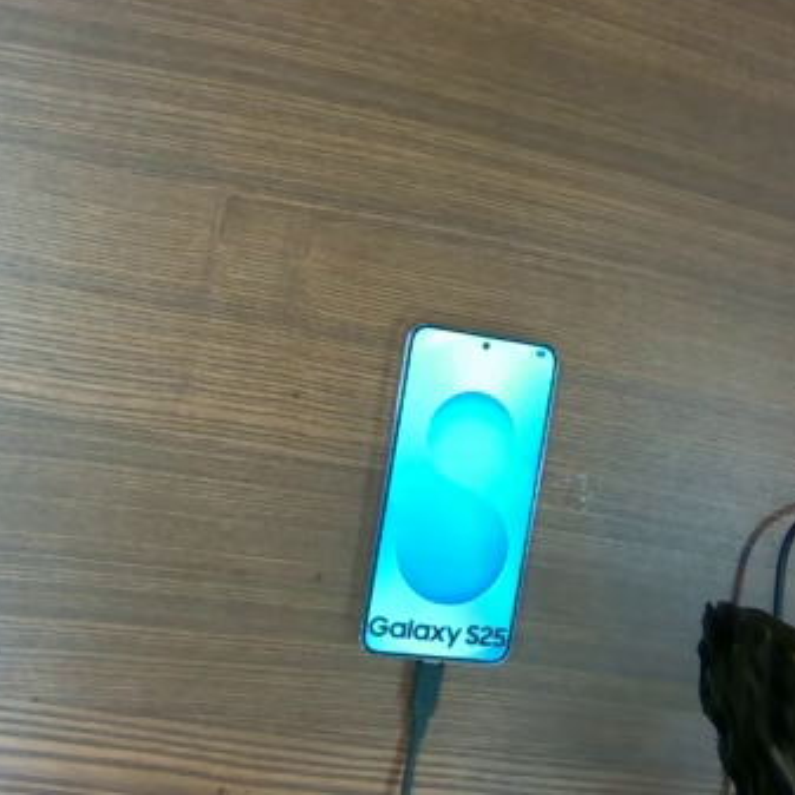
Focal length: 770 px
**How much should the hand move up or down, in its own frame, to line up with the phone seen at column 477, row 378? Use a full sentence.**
In gripper coordinates, the vertical correction needed to align with the phone seen at column 477, row 378 is 7.9 cm down.

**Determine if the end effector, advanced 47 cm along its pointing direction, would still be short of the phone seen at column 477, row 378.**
no

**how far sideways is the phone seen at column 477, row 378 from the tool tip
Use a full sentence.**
Relative to the jaws, the side-to-side position of the phone seen at column 477, row 378 is 5.2 cm to the right.

